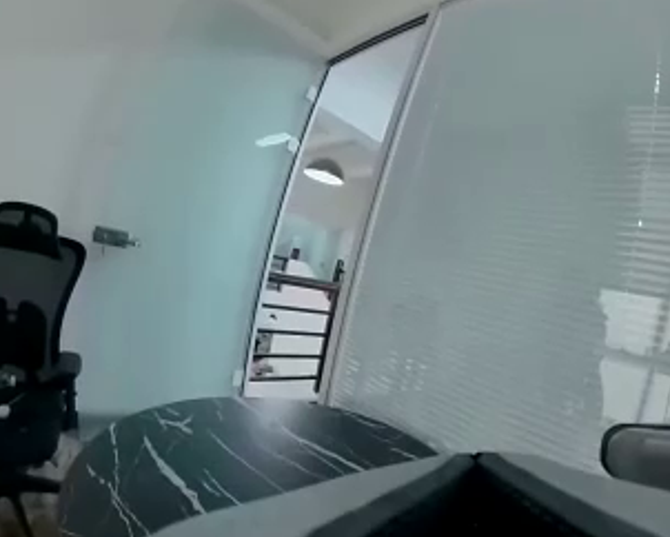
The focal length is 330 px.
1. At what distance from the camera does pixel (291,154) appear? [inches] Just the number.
84.1
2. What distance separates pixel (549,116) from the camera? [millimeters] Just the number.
760
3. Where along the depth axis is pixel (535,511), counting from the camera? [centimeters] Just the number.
6.0
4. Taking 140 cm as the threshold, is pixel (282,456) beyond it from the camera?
No.
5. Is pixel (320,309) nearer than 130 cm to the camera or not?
No.
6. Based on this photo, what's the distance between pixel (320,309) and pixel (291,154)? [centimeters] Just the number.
118.1
